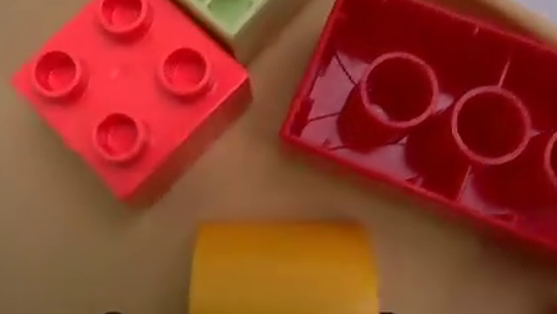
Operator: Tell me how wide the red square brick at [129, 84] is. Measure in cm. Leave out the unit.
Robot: 3.4
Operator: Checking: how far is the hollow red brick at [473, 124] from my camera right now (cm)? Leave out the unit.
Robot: 9.4
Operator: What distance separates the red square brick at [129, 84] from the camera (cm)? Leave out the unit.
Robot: 9.2
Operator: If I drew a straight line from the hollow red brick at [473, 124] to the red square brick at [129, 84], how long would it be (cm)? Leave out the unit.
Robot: 6.2
